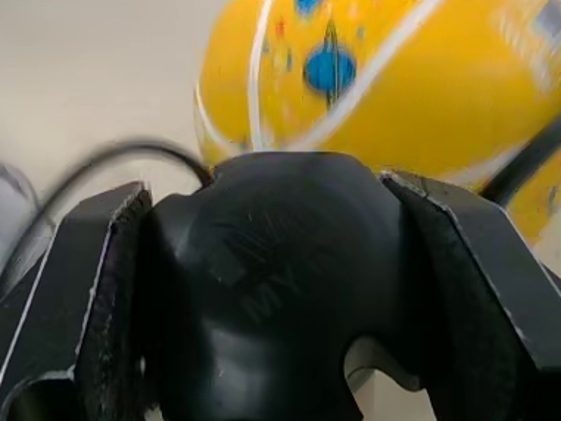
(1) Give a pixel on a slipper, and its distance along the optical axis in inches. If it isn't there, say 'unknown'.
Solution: unknown
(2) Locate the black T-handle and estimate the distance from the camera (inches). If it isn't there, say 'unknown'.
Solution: 268,292, 2.8 inches
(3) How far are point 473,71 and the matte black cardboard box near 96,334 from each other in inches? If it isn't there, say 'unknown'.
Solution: unknown
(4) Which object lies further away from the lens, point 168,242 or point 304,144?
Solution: point 304,144
